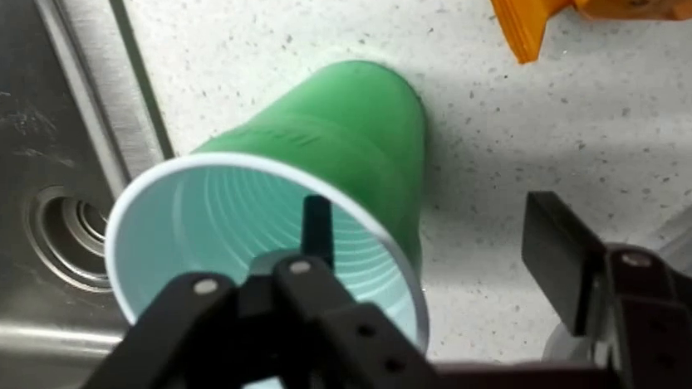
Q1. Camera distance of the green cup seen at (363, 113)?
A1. Around 190 mm.

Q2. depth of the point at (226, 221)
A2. Roughly 206 mm from the viewpoint.

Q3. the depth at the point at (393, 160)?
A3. Approximately 179 mm.

